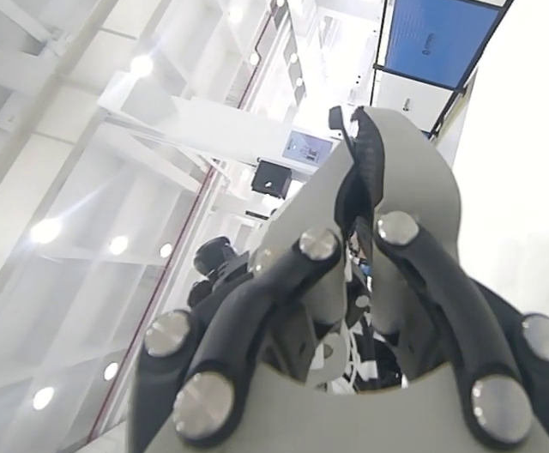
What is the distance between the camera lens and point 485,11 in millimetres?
2411

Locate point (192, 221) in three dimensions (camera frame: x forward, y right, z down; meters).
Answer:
(8.951, -1.554, -0.215)

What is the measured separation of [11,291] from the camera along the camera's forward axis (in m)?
7.14

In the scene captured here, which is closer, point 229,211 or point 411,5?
point 411,5

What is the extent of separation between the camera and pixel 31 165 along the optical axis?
20.933 ft

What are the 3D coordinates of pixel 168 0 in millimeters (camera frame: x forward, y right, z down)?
(6234, -1695, -3733)

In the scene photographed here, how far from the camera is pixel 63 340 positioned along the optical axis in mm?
8377

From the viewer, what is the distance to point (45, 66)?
21.016 feet

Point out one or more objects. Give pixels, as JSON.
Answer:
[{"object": "zip tie", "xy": [336, 117]}]

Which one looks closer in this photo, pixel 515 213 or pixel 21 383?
pixel 515 213

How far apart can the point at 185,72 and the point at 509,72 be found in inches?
312.64

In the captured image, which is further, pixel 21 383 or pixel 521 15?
pixel 21 383

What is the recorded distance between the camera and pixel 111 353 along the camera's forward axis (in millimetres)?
9563

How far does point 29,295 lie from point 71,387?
2.52 meters

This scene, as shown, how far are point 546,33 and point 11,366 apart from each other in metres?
8.88

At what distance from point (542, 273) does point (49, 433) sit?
10.46m

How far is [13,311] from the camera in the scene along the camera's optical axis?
733.4 cm

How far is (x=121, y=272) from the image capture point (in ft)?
28.74
